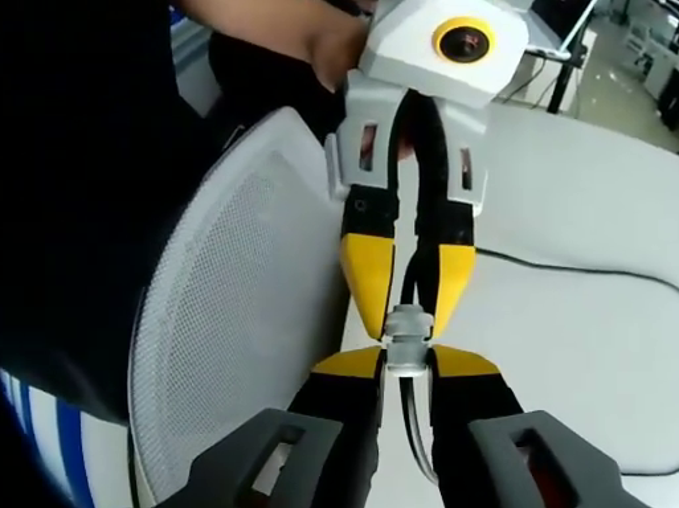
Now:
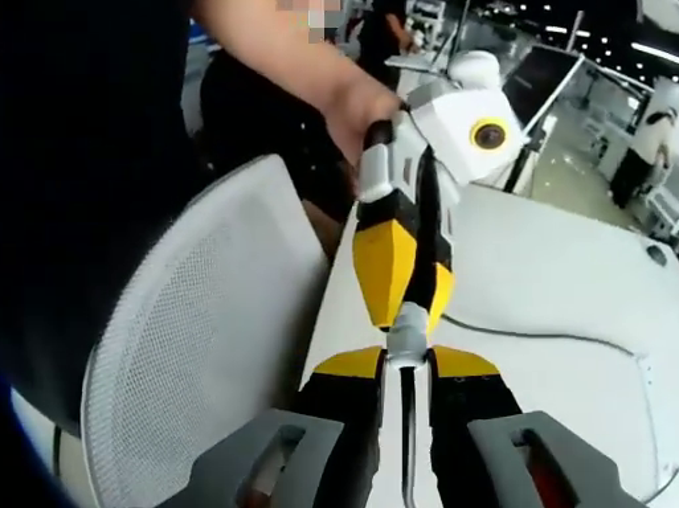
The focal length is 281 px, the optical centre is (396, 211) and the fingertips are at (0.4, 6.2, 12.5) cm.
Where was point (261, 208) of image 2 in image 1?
[281, 162]
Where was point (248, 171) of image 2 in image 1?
[258, 130]
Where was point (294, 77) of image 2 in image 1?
[273, 36]
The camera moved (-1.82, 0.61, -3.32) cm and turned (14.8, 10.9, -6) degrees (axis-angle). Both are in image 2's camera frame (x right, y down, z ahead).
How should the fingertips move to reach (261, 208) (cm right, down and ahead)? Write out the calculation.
Same point in image 1: (281, 162)
Lens distortion: too large to triangulate
Depth by eye ≈ 30.4 cm
Right of the camera ≈ -15.9 cm
Down from the camera ≈ -0.4 cm
From the fingertips = (right, down, depth) - fingertips = (-15.9, -0.4, 30.4) - (0.4, 6.2, 12.5) = (-16.3, -6.6, 17.9) cm
Would closing now pinch that exact spot? no
